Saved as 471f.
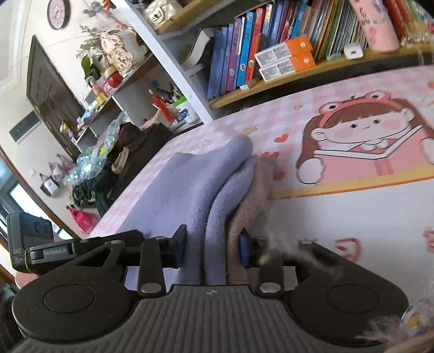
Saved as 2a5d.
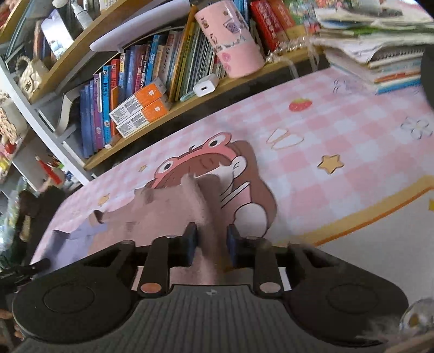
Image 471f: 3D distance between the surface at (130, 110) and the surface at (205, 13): 0.548 m.
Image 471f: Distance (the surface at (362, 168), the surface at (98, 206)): 0.723 m.
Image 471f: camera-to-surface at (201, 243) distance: 0.106 m.
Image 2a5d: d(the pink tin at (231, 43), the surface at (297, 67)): 0.146 m.
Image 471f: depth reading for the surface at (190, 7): 0.375 m.
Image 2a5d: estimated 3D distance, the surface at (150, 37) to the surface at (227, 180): 0.394 m.
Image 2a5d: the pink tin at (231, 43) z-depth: 0.314 m.
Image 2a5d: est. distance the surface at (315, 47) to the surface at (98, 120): 0.583 m.
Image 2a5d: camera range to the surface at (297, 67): 0.341 m.
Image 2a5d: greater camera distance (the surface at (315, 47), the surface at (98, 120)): The surface at (98, 120).
